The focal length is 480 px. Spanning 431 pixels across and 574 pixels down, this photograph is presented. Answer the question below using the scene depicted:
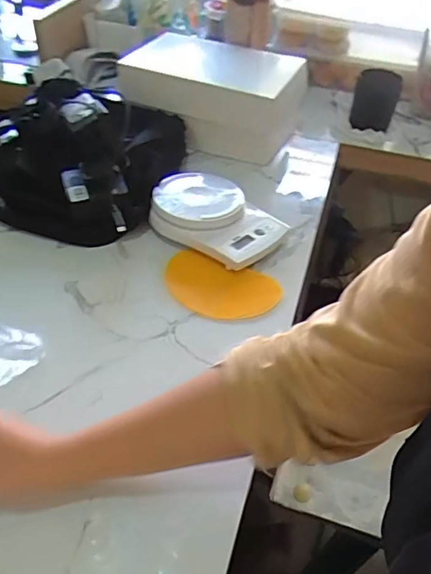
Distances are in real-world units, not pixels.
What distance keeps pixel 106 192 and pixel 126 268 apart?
10.5 centimetres

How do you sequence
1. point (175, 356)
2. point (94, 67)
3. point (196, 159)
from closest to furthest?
point (175, 356) < point (196, 159) < point (94, 67)

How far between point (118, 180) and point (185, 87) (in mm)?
230

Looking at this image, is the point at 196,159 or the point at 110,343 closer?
the point at 110,343

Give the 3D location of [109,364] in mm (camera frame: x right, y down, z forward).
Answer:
(-116, 86, 523)

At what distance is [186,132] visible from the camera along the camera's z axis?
837 millimetres

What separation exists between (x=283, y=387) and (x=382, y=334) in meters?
0.085

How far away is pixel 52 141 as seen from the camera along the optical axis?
27.34 inches

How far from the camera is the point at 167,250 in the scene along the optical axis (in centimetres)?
68.2

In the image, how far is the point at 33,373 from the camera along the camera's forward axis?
0.500m

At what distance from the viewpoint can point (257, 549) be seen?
0.829m

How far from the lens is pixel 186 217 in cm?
66.5

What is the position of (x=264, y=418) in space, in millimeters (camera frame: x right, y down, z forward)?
(36, 100, 355)

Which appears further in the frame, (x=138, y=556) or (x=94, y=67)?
(x=94, y=67)

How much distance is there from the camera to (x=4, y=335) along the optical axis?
1.783 ft

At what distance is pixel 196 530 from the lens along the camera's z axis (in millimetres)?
399

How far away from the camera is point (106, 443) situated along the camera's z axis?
0.381 meters

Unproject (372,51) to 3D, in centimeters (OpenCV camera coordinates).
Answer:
(33.9, -50.1, 111.2)

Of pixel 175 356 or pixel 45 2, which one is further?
pixel 45 2

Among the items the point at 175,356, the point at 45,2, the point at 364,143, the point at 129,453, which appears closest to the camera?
the point at 129,453

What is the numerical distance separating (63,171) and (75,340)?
26.1 cm

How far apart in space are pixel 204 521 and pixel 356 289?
239 millimetres

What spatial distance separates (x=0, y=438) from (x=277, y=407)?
22.9 centimetres
